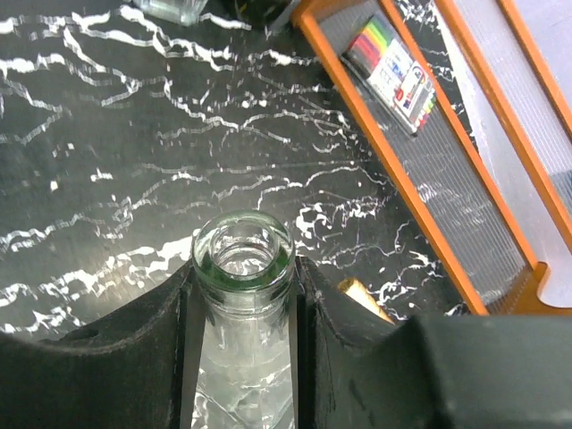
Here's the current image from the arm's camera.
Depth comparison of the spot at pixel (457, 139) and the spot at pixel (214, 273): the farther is the spot at pixel (457, 139).
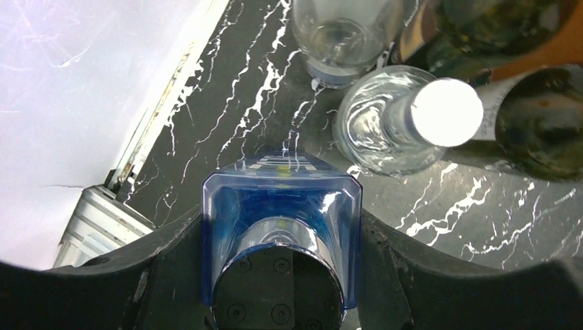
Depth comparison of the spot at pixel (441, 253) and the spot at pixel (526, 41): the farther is the spot at pixel (526, 41).
